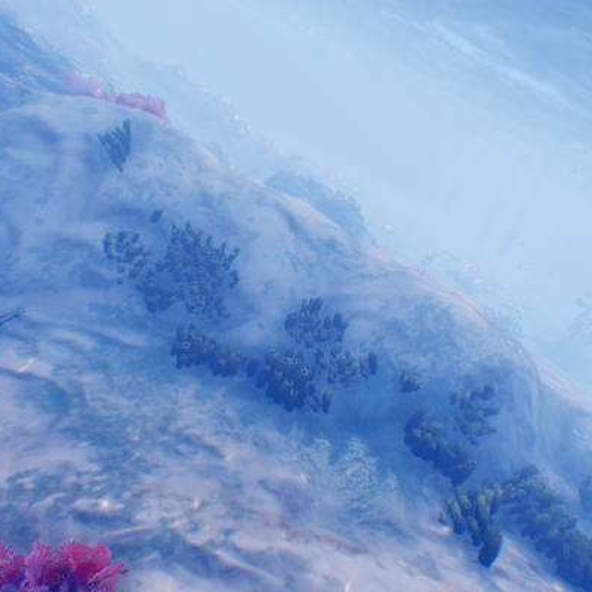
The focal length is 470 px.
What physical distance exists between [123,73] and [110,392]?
2724 centimetres

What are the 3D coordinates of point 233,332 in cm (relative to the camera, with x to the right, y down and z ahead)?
(-126, 71, 1002)

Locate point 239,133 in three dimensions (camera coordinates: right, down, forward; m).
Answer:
(-3.90, -11.46, 32.87)

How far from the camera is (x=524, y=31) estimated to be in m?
19.5

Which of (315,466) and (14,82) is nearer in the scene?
(315,466)

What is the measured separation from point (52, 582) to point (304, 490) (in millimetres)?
3111

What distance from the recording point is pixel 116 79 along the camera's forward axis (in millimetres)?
27881

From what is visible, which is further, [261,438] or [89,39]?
[89,39]

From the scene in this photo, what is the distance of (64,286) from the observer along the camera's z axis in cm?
955

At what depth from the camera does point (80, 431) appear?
6805 mm

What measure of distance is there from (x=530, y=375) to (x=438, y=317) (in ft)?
8.02

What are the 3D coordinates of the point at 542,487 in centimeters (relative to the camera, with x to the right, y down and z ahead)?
(435, 334, 826)

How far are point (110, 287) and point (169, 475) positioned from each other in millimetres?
4772

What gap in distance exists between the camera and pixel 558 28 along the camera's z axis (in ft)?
56.8

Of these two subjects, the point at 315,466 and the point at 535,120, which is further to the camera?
the point at 535,120

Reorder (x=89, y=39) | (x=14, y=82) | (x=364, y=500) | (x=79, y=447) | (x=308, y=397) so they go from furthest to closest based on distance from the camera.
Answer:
(x=89, y=39), (x=14, y=82), (x=308, y=397), (x=364, y=500), (x=79, y=447)

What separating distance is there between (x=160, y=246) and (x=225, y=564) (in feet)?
22.7

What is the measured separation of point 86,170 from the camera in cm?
1050

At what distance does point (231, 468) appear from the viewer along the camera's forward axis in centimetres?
670

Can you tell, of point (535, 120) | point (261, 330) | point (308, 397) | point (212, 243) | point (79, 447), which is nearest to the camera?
point (79, 447)

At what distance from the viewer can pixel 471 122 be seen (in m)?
54.0

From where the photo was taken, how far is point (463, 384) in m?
9.60

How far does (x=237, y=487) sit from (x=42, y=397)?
313cm
